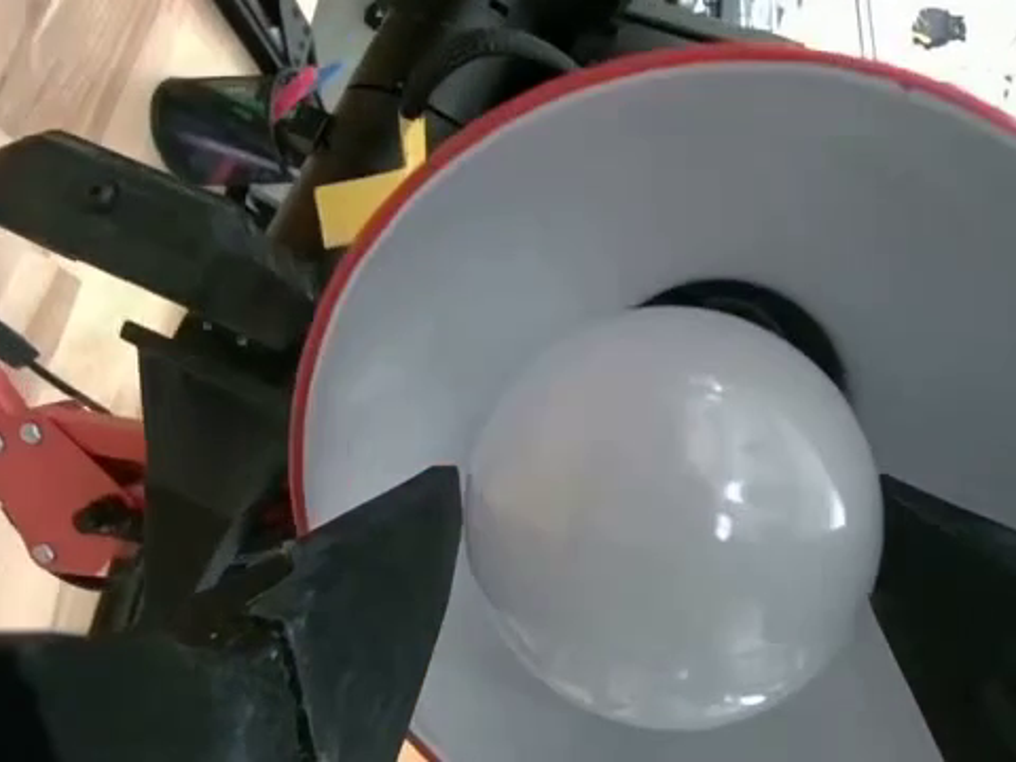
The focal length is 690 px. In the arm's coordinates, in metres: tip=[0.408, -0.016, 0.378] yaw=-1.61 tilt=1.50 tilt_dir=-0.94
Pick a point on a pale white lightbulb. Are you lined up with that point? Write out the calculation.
Pale white lightbulb: at (661, 509)
Spot straight below the gripper: (658, 501)
Error right in the picture ≈ -0.028 m
Error up in the picture ≈ -0.005 m
Picture right, in the arm's axes = (cos(yaw), sin(yaw)) = (cos(-1.61), sin(-1.61)) = (-0.039, -0.999)
Picture up, in the arm's axes = (-sin(yaw), cos(yaw)) = (0.999, -0.039)
Move = error right × picture right + error up × picture up = -0.028 × (-0.039, -0.999) + (-0.005) × (0.999, -0.039) = (-0.004, 0.028) m
New position = tip + move = (0.408, -0.016) + (-0.004, 0.028) = (0.404, 0.012) m
Distance to move = √((-0.004)² + 0.028²) = 0.028 m
Lined up (within 0.02 m)? 0.028 ≥ 0.02, so no
